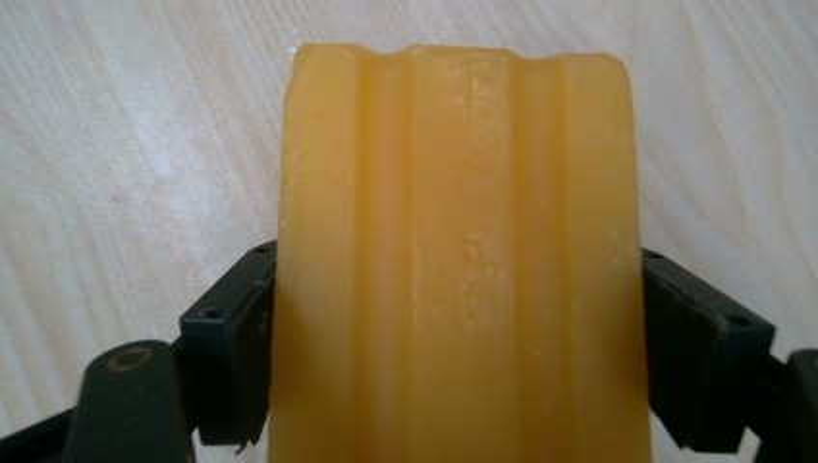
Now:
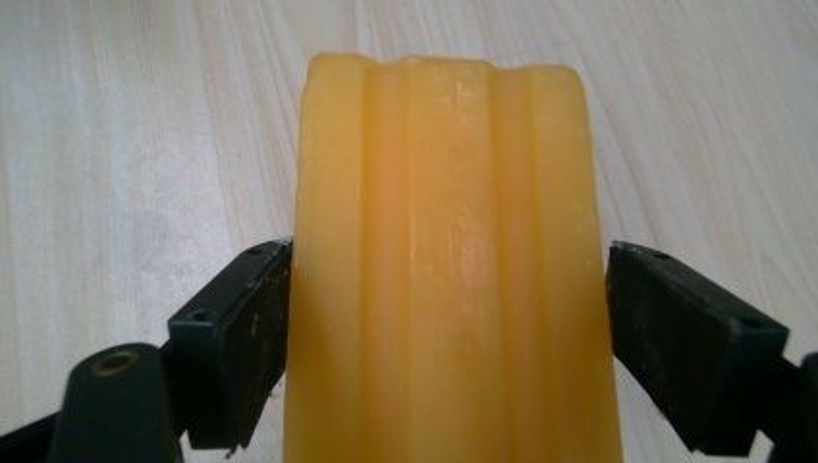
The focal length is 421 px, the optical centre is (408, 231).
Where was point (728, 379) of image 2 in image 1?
on the gripper
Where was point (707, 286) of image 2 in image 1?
on the gripper
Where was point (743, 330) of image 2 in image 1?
on the gripper
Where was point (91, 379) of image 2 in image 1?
on the gripper
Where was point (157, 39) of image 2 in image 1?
out of view
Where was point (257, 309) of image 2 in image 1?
on the gripper
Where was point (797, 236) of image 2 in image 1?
out of view
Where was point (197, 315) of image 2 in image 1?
on the gripper
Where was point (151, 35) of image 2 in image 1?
out of view
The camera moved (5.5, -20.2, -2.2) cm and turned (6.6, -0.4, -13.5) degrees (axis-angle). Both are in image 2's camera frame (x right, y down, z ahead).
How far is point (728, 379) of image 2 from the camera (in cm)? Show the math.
Same point in image 1: it moves with the camera, so can't triangulate
Depth by eye ≈ 6.2 cm
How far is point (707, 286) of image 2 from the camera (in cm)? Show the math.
Same point in image 1: it moves with the camera, so can't triangulate
Depth by eye ≈ 7.0 cm
